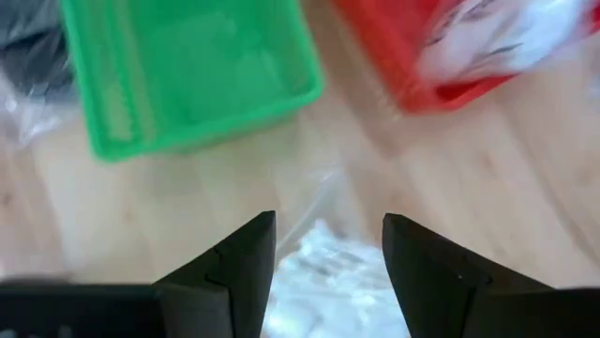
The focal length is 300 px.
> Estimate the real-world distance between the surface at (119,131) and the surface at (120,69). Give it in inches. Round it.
2
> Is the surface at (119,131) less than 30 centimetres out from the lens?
Yes
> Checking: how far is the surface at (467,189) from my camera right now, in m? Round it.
0.19
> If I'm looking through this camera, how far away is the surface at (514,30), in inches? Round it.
5
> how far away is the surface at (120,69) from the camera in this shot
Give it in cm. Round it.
18
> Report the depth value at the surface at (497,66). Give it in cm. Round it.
14
